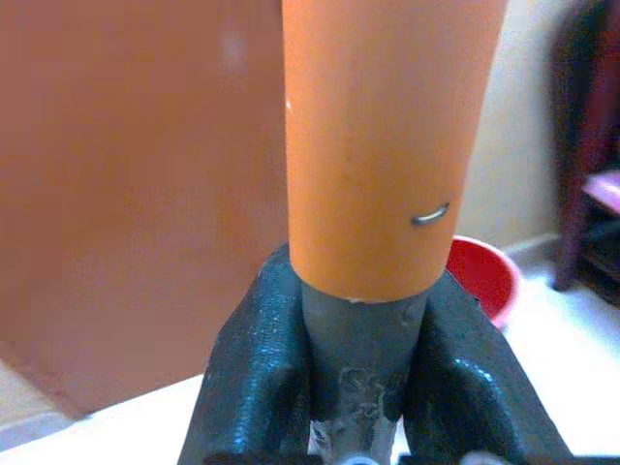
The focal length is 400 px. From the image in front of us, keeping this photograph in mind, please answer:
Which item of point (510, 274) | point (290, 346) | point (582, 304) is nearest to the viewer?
point (290, 346)

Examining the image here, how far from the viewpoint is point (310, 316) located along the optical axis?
64 mm

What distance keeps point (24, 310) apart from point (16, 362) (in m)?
0.13

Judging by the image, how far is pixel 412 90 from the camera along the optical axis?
0.181 ft

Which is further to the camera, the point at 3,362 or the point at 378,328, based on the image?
the point at 3,362

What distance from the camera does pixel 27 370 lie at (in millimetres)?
820

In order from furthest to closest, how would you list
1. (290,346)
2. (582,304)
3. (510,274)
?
(582,304) → (510,274) → (290,346)

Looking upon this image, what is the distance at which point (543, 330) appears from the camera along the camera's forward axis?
33.87 inches

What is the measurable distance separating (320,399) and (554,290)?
3.419 feet

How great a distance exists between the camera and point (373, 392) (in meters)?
0.07

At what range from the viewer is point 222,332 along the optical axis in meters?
0.06

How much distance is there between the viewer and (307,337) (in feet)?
0.22

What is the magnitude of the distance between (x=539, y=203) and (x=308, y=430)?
1012mm

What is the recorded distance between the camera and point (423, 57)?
0.05 metres

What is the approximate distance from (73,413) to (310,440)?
1.06m

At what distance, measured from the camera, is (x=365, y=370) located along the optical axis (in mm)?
66

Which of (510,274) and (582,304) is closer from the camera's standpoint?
(510,274)

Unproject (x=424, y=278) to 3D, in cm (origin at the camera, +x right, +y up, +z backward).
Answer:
(1.7, -0.7, -5.9)

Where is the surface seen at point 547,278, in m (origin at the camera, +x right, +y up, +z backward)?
(0.576, -0.110, -0.965)

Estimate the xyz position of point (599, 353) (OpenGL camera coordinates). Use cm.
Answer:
(58.3, -24.4, -80.0)

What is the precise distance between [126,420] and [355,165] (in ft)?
3.55

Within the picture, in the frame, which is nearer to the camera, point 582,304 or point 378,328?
point 378,328

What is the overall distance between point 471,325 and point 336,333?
22mm
